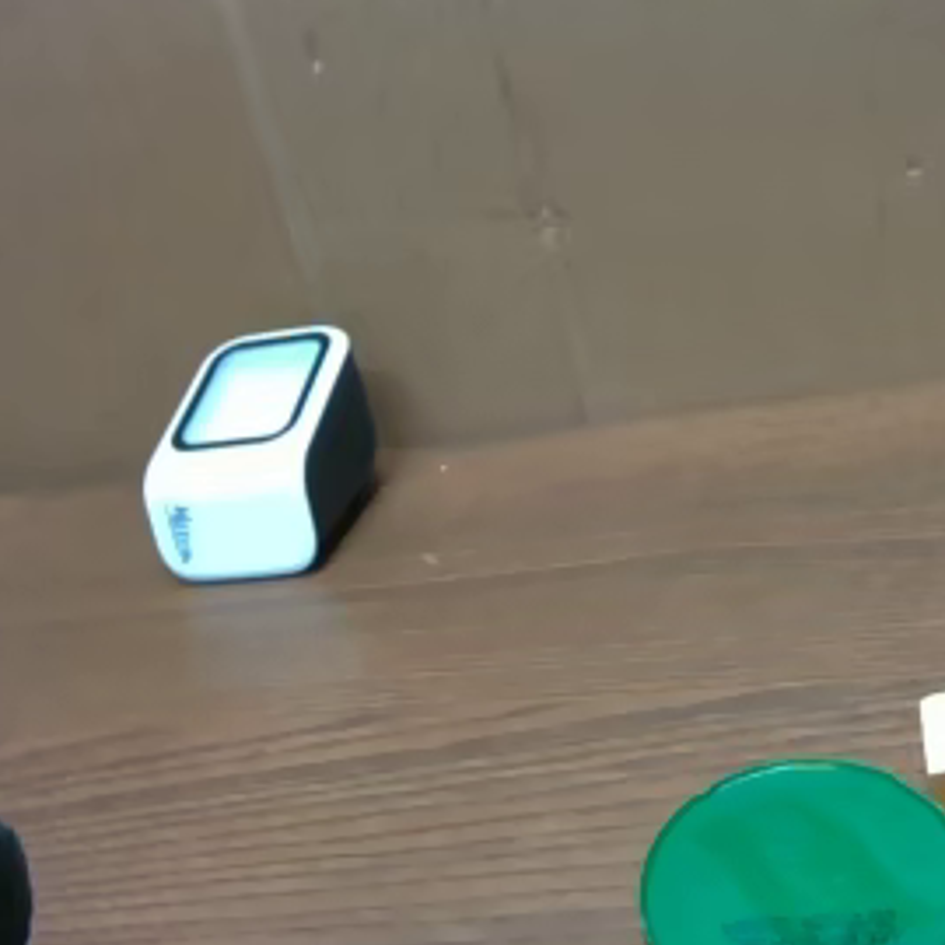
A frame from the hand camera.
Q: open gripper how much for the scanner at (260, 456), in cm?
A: It's about 12.0 centimeters across.
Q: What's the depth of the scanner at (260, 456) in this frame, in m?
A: Roughly 0.545 meters.
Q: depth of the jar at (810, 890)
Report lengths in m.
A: About 0.218 meters from the camera.
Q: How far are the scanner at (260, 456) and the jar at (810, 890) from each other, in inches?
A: It's about 15.6 inches.
